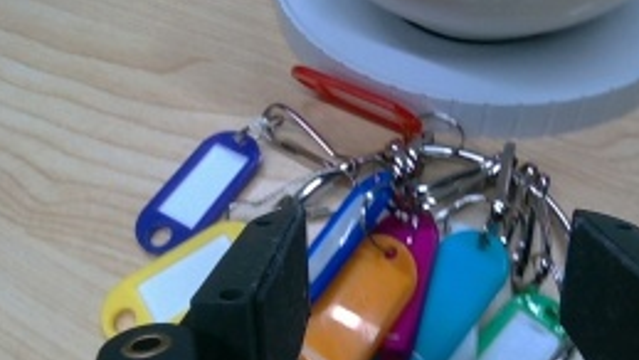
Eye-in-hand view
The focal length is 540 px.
Q: If a gradient fades the image to black at its top edge, which of the yellow tag @ <149, 299> or the blue tag @ <196, 196> would be dimmed more?
A: The blue tag.
Q: Is there more horizontal room between the white peg stand @ <546, 85> and the left edge of the photo than between it and the right edge?
A: Yes.
Q: If your eyes travel up the frame, which of the yellow tag @ <149, 299> or the blue tag @ <196, 196> is the final one they meet?
A: The blue tag.
